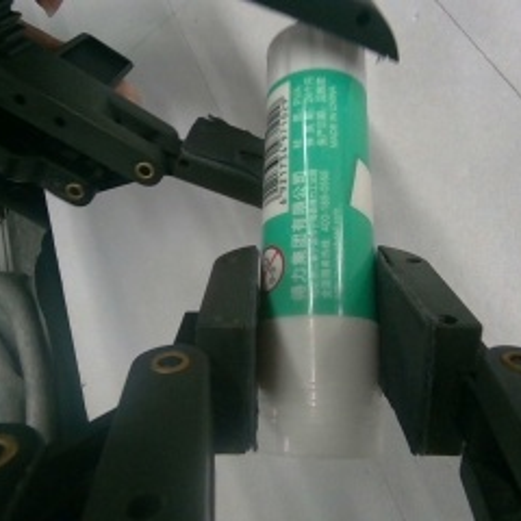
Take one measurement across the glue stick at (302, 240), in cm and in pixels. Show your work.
Real size ≈ 2.0 cm
Endpoints: (263, 240), (372, 240)
Size in the image = 372 − 263 = 109 px
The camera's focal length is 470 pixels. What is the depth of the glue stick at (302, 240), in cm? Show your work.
Distance = focal length × real size ÷ size in the image = 470 × 2.0 ÷ 109 = 8.6 cm
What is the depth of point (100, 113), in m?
0.121
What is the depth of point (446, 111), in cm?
15.6
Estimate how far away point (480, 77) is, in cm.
15.4
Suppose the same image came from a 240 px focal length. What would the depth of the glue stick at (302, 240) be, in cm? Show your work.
Distance = focal length × real size ÷ size in the image = 240 × 2.0 ÷ 109 = 4.4 cm
